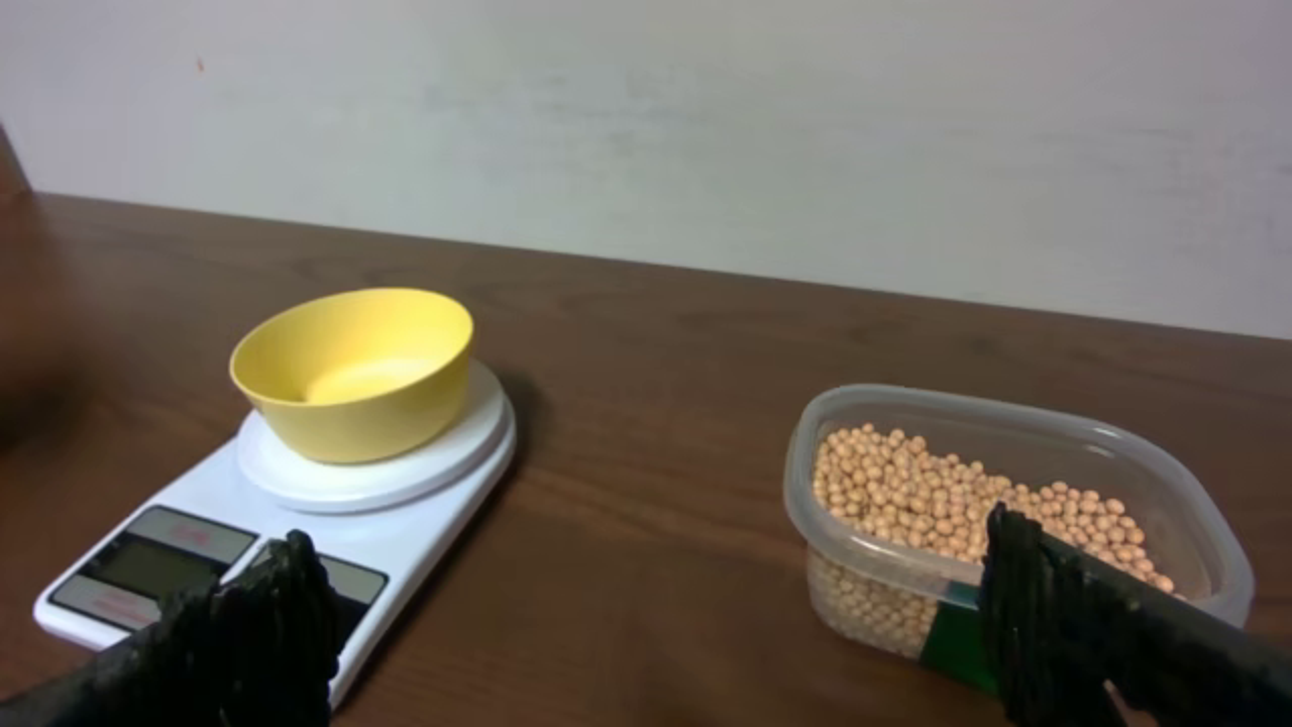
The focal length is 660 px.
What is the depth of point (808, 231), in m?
0.58
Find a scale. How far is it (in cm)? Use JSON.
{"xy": [384, 511], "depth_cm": 31.7}
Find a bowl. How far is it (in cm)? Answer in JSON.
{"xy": [348, 370], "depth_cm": 38.0}
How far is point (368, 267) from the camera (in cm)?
63.6
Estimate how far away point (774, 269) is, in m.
0.61
